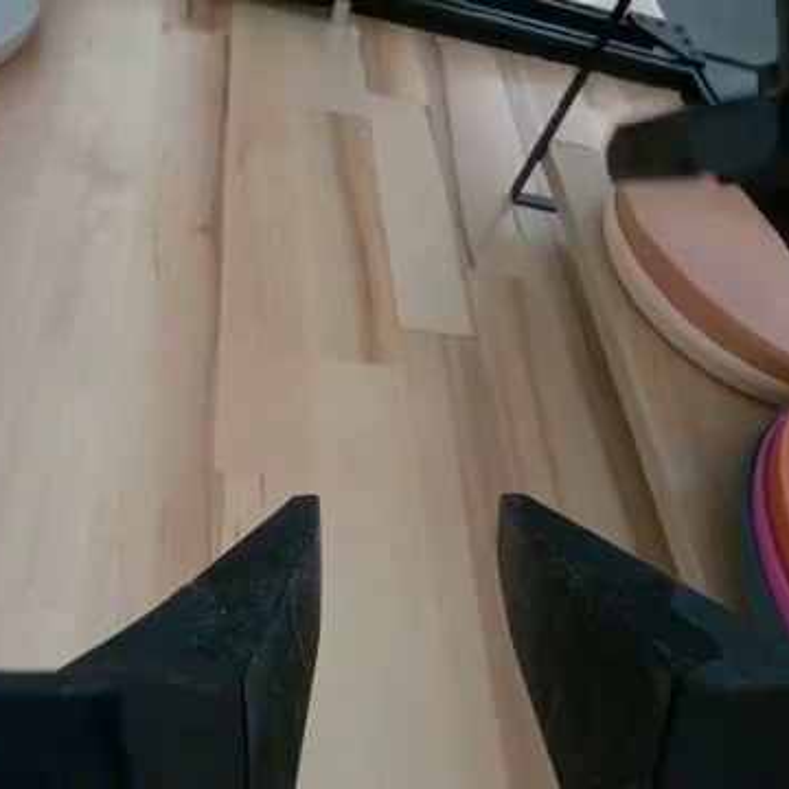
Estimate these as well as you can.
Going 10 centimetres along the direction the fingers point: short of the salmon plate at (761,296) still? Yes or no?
yes
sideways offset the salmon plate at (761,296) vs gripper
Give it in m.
0.189 metres to the right
